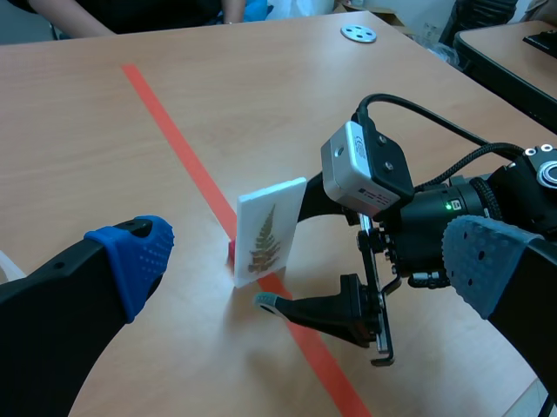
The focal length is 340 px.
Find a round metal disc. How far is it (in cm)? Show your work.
Location: (360, 34)
Edge pixels: (341, 29), (375, 37)
Size in pixels = sqrt((375 - 341)**2 + (37 - 29)**2) = 35 px
Actual size ~ 6.5 cm
Depth = focal length * actual size / size in pixels = 340 * 6.5 / 35 = 63.1 cm
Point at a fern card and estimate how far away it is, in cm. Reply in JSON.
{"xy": [270, 210], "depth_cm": 23.6}
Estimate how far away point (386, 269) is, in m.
0.340
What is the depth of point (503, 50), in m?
0.806
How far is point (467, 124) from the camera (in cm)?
51.8
